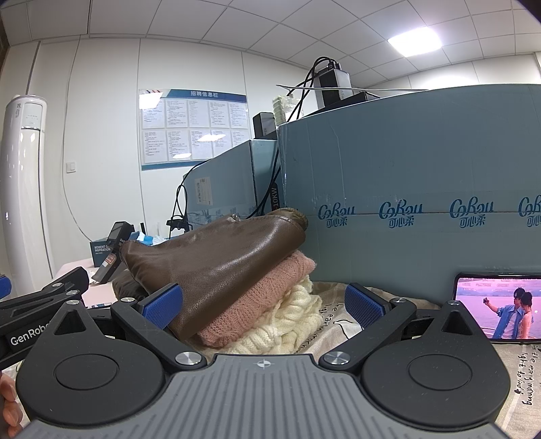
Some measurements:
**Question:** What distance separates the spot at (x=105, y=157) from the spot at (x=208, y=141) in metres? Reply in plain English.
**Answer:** They're about 0.97m apart.

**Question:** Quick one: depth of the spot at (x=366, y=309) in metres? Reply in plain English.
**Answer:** I'd estimate 0.11m.

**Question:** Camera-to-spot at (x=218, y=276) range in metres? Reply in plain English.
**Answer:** 0.21m.

